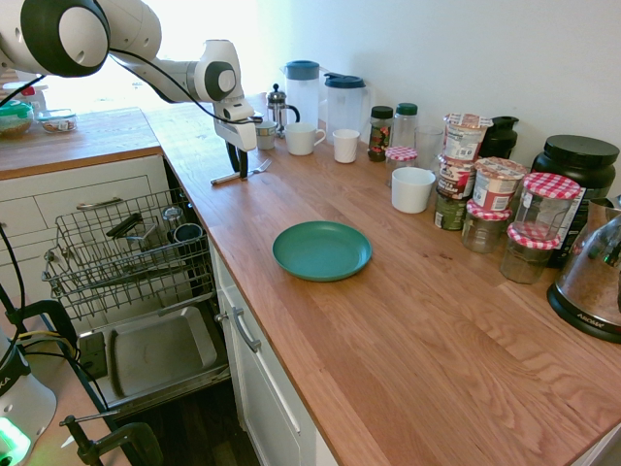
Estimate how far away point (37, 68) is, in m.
0.49
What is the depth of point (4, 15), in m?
0.45
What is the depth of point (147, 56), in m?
0.65
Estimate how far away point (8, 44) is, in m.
0.46
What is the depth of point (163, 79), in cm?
84.1
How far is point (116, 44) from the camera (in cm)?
59.9
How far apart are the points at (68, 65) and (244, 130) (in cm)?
47.7
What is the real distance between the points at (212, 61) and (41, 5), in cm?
41.9
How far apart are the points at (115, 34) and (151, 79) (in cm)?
23.4
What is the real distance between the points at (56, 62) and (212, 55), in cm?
43.3
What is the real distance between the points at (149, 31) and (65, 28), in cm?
19.7
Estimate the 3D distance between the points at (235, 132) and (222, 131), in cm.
9.3
